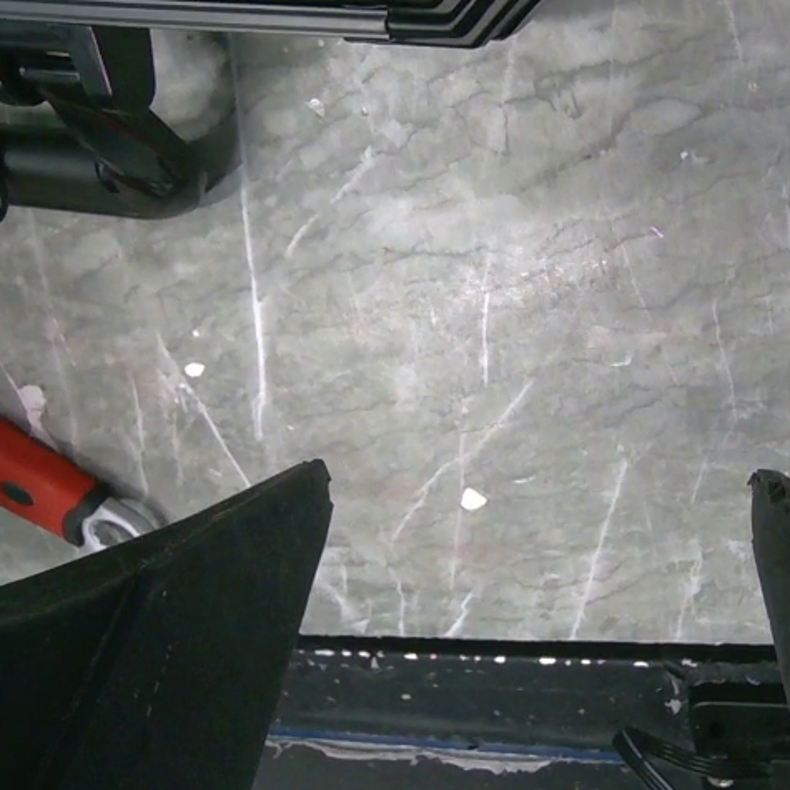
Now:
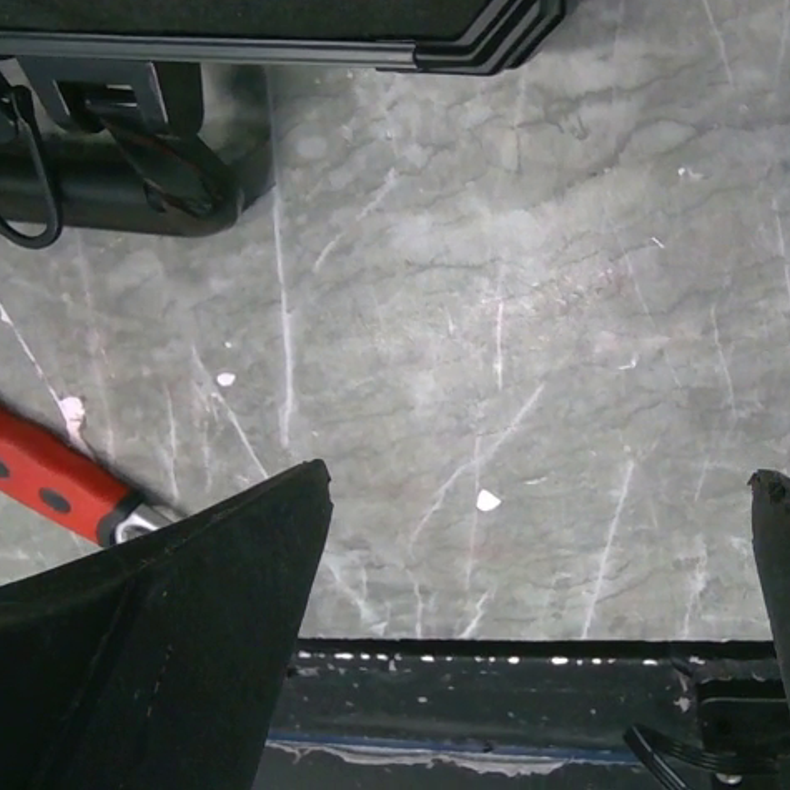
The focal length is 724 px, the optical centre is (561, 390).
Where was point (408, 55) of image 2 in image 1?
[380, 24]
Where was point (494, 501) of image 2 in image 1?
[480, 500]
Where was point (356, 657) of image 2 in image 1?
[337, 654]
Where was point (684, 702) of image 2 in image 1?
[675, 704]
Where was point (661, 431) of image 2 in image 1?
[656, 431]
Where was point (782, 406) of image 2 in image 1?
[786, 407]
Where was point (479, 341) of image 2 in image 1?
[464, 334]
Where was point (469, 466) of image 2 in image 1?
[454, 464]
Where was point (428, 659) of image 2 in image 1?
[411, 657]
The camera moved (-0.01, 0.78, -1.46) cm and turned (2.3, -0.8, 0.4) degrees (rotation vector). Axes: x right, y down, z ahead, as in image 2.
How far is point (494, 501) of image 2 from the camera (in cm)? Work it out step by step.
Match in image 1: (480, 500)
Lens distortion: small
With the camera's turn undone = (480, 500) rotated by (-2.3, 0.8, -0.4) degrees = (491, 530)
Parallax in y = 530 − 501 = 29 px
Pixels from centre = 530 − 390 = 140 px
Depth = (focal length × move down − pixels from centre × move ahead) ÷ parallax = (724 × 0.78 − 140 × (-1.46)) ÷ 29 = (564.72 − (-204.4)) ÷ 29 = 769.12 ÷ 29 = 26.5 cm
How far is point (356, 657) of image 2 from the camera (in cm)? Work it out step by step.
Match in image 1: (337, 654)
Lens distortion: small
With the camera's turn undone = (337, 654) rotated by (-2.3, 0.8, -0.4) degrees = (347, 688)
Parallax in y = 688 − 657 = 31 px
Pixels from centre = 688 − 390 = 298 px
Depth = (focal length × move down − pixels from centre × move ahead) ÷ parallax = (724 × 0.78 − 298 × (-1.46)) ÷ 31 = (564.72 − (-435.08)) ÷ 31 = 999.8 ÷ 31 = 32.3 cm
